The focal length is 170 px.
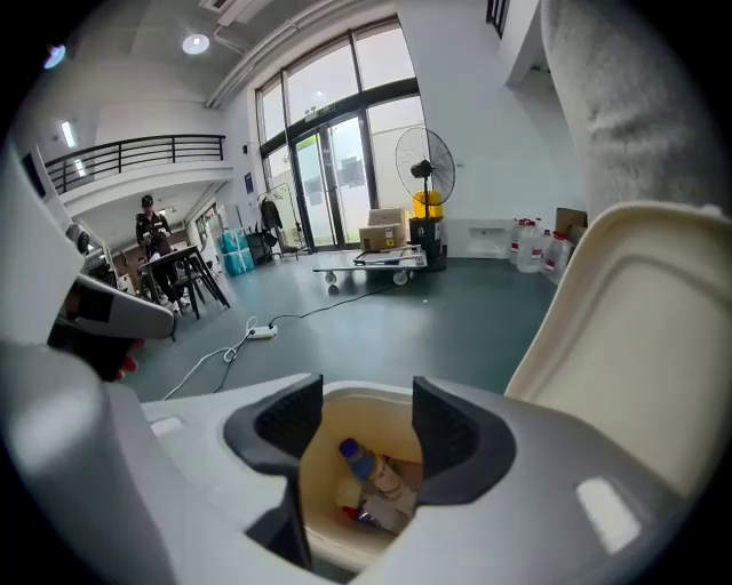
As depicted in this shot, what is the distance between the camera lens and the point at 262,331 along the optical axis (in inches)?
41.59

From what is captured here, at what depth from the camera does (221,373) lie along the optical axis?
760mm

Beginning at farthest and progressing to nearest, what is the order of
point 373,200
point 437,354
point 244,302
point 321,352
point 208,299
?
1. point 373,200
2. point 208,299
3. point 244,302
4. point 321,352
5. point 437,354

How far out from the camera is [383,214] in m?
2.364

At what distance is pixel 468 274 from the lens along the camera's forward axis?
5.252ft

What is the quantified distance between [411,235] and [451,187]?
0.823m

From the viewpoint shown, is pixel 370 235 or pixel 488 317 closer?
pixel 488 317

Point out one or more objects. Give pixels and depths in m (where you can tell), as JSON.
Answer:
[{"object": "standing fan", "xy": [427, 170], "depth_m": 1.471}, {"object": "trash", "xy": [388, 506]}, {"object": "bottle", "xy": [356, 461]}, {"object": "low cart", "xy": [372, 262], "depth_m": 1.593}]

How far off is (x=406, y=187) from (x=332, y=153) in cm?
157.5

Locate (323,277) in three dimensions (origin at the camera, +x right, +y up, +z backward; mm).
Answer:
(-536, 133, -2066)

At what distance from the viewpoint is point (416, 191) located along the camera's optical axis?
2.446 meters

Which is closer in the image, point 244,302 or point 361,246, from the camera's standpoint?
point 244,302

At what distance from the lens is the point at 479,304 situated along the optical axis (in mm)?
1096

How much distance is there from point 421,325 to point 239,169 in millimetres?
5181

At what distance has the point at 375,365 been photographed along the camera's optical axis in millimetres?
761

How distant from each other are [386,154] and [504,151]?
69.23 inches

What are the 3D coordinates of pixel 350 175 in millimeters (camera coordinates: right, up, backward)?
(-291, 2002, -2738)

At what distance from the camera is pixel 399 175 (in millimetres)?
2416
